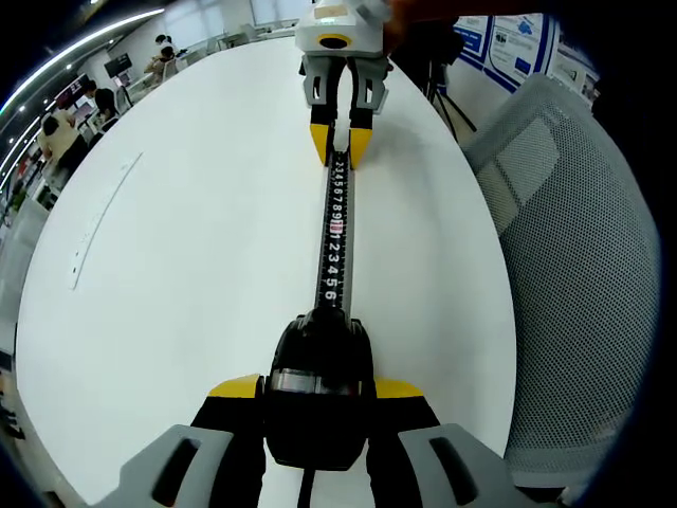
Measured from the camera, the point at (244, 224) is 8.1 in away.
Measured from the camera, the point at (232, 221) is 8.2 in away.
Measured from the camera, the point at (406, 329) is 6.4 in away.
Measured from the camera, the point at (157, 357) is 6.0 in away.
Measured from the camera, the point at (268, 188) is 8.8 in away.
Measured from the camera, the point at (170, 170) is 10.0 in away.
